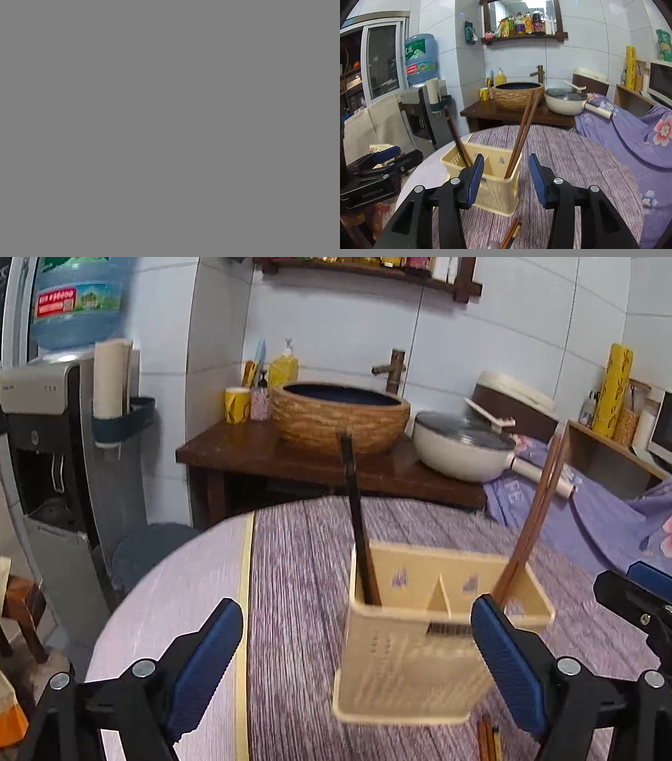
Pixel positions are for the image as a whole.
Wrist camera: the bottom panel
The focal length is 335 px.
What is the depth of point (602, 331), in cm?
94.9
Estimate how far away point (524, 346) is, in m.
1.023
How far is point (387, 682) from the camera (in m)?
0.223
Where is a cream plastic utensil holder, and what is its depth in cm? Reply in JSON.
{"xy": [407, 648], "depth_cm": 20.1}
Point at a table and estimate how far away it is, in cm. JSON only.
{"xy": [304, 577], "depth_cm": 42.4}
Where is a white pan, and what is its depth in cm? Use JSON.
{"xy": [461, 447], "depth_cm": 75.2}
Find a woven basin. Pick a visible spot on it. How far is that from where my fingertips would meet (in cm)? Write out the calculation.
Where the fingertips would meet: at (356, 596), depth ~ 13.1 cm
Woven basin: at (342, 414), depth ~ 74.3 cm
Forward = object depth - fingertip depth = 74.3 - 13.1 = 61.2 cm
Right of the fingertips ~ -3.6 cm
Down from the fingertips ~ -24.9 cm
Total distance = sqrt(forward**2 + right**2 + down**2) = sqrt(61.2**2 + (-3.6)**2 + (-24.9)**2) = 66.2 cm
